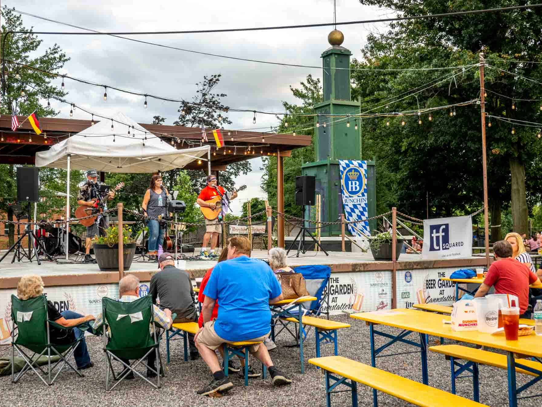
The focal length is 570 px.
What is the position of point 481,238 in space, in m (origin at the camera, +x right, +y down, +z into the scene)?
(9.92, 1.66, 26.87)

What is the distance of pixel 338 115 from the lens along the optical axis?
47.6 ft

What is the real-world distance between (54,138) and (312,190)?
613cm

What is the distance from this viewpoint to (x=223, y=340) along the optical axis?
4.86 m

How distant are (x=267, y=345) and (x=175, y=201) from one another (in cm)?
517

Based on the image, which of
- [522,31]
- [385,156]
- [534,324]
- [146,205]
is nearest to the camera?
[534,324]

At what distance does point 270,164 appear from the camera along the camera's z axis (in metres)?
33.5

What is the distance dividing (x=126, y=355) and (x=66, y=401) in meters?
0.60

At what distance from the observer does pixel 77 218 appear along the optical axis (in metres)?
9.91

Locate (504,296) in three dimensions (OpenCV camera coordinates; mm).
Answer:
(1465, 580, 3574)

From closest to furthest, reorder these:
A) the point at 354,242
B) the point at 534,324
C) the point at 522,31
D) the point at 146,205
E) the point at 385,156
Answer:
1. the point at 534,324
2. the point at 146,205
3. the point at 354,242
4. the point at 522,31
5. the point at 385,156

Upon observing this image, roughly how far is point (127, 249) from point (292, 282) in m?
3.01

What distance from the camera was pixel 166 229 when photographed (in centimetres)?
1024

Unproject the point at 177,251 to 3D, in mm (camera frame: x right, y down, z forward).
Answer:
(-2165, 1107, 13221)

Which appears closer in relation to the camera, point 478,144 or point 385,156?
point 478,144

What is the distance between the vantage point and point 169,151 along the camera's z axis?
10449 millimetres

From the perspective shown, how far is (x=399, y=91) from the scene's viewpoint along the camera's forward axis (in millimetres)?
21121

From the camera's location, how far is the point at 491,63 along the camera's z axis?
59.9ft

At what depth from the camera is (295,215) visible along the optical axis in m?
33.3

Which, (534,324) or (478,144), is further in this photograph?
(478,144)

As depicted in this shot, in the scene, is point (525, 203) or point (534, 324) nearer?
point (534, 324)

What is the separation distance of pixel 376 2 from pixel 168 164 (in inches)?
579

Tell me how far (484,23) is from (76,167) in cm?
1447
